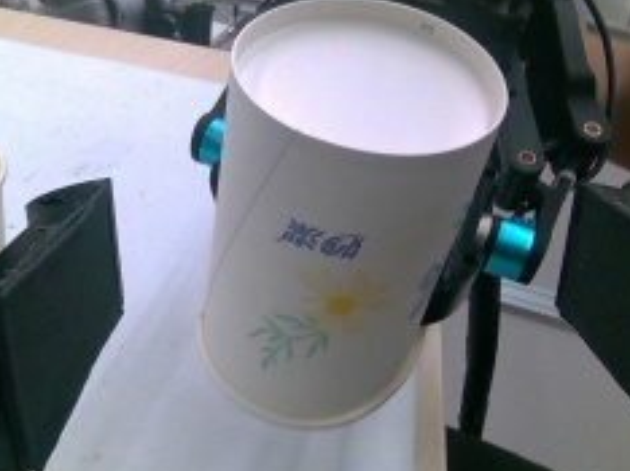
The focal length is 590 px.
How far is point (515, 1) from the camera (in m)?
0.177
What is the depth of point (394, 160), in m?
0.099
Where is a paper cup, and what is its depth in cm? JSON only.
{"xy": [364, 106], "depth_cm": 10.9}
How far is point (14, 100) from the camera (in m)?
0.424
